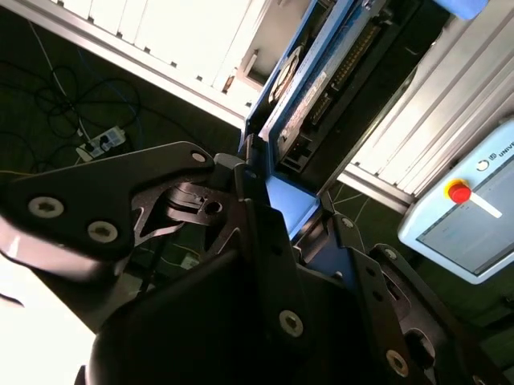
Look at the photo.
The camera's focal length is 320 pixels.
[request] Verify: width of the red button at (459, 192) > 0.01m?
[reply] yep
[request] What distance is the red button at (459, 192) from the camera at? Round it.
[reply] about 0.47m
